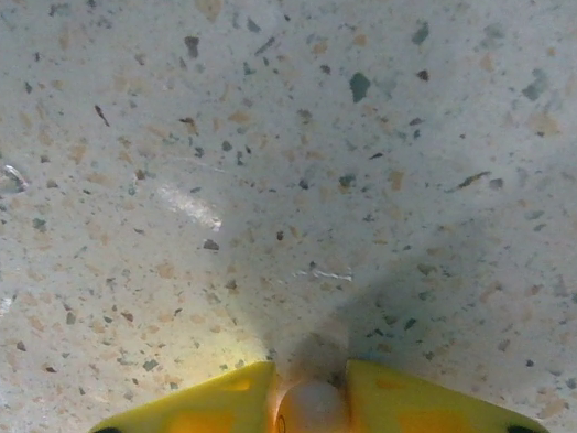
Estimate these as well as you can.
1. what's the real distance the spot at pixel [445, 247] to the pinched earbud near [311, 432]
4.3 cm
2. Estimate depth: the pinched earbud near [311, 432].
8.1 cm
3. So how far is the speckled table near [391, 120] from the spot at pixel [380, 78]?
0.7 cm
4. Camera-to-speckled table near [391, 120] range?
7.1 cm
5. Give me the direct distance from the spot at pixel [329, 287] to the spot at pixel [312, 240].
1.0 cm
